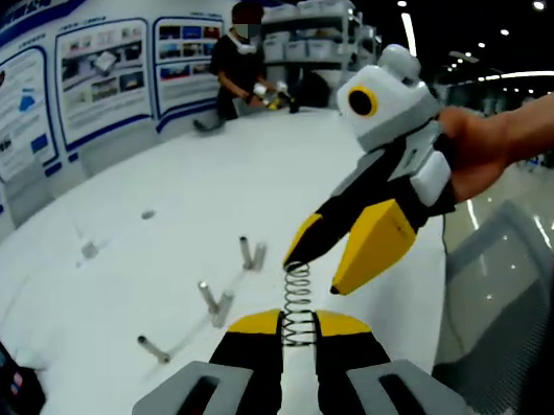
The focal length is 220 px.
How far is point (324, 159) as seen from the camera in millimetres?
694

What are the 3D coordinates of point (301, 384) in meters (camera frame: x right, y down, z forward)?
(0.022, 0.188, 0.181)

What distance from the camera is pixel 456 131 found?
0.12m

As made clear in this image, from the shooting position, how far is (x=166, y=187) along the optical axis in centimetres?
57.1

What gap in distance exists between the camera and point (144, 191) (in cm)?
55.5

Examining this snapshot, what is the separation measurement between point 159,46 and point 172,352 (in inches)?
95.18

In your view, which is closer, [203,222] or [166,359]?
[166,359]

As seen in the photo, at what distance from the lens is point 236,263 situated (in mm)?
337

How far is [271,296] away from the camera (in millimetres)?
285

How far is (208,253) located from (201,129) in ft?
2.74

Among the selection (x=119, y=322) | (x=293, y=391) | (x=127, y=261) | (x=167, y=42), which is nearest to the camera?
(x=293, y=391)

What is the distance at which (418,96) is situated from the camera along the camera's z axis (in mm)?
123

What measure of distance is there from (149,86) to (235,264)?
218.0cm

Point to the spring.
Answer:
[297, 293]

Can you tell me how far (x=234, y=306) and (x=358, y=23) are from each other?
2.95m

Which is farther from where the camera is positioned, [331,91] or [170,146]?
[331,91]

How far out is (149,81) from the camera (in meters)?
1.64

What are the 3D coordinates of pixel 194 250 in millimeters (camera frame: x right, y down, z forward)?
(-143, 74, 363)
